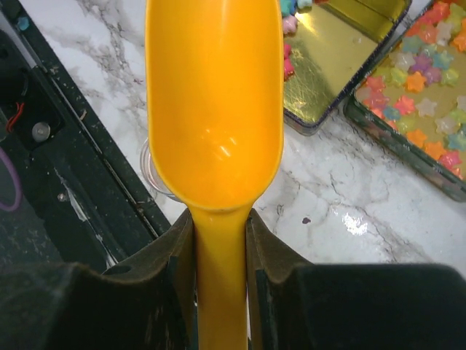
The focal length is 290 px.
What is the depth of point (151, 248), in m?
0.09
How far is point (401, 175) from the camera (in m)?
0.32
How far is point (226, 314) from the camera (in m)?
0.12
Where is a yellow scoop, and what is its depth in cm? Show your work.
Position in the image: (214, 52)
Opposite edges: (159, 175), (274, 175)
Size in the image = 274 - 159 = 115 px
Real size ≈ 4.9 cm
Distance from the camera = focal length · real size / size in the image = 290 · 4.9 / 115 = 12.4 cm
